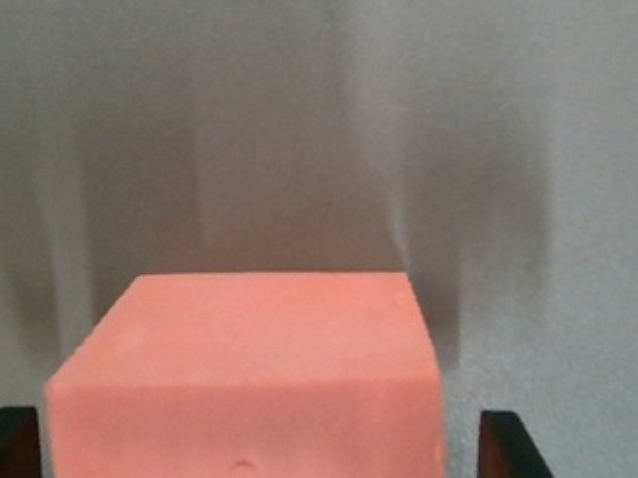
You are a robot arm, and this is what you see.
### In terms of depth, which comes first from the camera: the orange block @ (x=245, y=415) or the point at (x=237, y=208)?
the orange block @ (x=245, y=415)

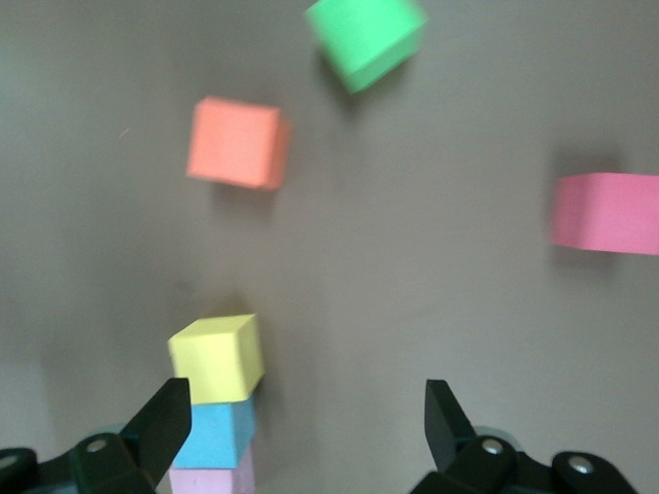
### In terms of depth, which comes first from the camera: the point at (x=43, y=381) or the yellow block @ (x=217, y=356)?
the yellow block @ (x=217, y=356)

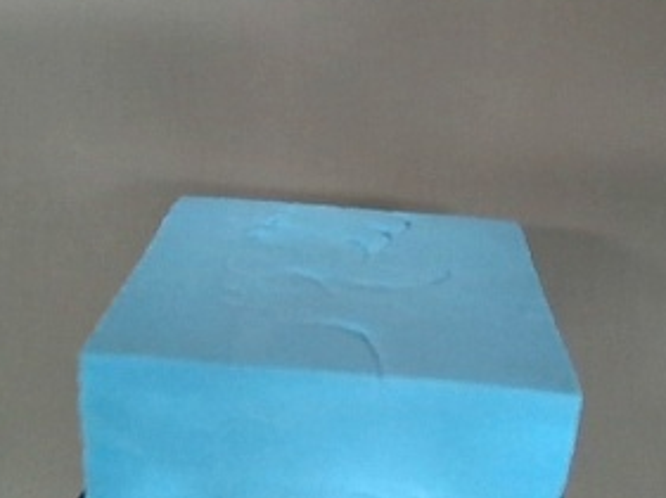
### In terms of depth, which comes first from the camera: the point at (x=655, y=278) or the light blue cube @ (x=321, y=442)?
the light blue cube @ (x=321, y=442)

